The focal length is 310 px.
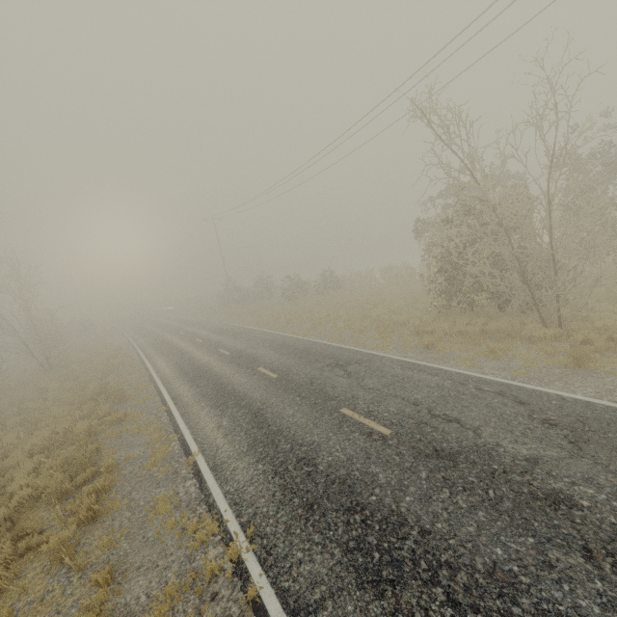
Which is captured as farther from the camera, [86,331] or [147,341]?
[86,331]

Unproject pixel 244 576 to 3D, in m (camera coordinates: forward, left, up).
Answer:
(4.75, 0.99, -4.12)

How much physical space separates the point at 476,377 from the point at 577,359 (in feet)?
8.38

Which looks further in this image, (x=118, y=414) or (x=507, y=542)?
(x=118, y=414)

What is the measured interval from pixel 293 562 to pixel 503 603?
2757mm

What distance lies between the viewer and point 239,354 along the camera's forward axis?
16328mm

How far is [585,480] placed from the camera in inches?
188

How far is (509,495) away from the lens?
4.81m

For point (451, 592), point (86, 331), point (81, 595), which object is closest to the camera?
point (451, 592)

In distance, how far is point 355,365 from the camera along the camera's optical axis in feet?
37.2

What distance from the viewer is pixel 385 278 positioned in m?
28.5

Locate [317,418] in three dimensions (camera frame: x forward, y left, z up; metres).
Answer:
(8.30, -0.25, -2.97)

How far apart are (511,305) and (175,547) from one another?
605 inches

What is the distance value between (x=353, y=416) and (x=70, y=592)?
6.24m

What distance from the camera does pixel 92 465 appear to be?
29.6 feet

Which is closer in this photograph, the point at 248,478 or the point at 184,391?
the point at 248,478

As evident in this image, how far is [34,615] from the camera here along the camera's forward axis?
5.05m

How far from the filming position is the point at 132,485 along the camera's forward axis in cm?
784

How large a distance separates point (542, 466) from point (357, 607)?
12.3 ft

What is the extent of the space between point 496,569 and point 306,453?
3.96 m

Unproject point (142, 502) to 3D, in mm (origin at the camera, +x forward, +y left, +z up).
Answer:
(7105, 3830, -4474)

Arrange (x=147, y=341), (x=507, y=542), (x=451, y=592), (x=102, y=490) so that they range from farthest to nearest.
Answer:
(x=147, y=341), (x=102, y=490), (x=507, y=542), (x=451, y=592)
